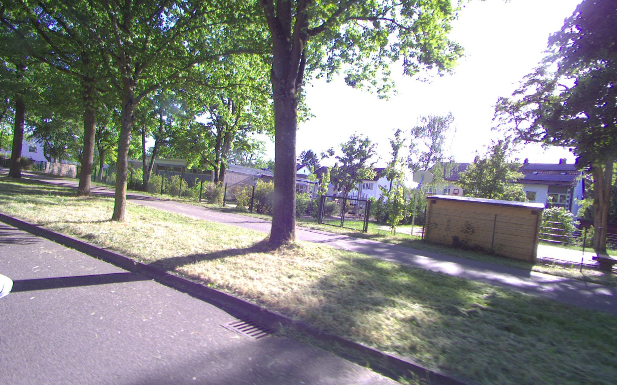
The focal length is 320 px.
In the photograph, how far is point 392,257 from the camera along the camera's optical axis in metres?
8.98

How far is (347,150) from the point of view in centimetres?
4231

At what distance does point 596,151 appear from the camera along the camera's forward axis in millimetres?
10641

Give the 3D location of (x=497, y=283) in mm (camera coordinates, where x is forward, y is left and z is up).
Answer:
(7099, -4197, -1780)

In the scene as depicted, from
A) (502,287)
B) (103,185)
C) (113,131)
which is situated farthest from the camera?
(113,131)

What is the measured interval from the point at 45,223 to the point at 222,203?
15.1 m

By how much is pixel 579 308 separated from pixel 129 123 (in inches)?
435

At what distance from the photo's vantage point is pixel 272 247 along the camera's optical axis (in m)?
7.09

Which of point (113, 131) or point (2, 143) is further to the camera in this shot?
point (2, 143)

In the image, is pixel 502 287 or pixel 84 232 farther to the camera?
pixel 84 232

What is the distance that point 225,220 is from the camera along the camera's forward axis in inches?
531

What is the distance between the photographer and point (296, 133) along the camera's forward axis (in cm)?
739

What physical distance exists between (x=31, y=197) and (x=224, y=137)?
12985 millimetres

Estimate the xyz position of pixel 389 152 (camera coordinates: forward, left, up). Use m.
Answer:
(37.71, -9.49, 5.62)

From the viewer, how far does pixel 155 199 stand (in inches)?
794

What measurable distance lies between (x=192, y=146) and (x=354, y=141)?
22984 millimetres

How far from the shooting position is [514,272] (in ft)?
28.8

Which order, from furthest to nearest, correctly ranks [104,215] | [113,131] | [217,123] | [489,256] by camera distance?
[113,131] → [217,123] → [489,256] → [104,215]

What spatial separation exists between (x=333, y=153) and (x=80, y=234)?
35958mm

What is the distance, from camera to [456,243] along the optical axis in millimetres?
12294

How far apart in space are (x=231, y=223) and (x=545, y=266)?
1124 centimetres

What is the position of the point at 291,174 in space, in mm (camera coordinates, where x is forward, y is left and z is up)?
(7296, 428, 591)

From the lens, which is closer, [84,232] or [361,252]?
[84,232]
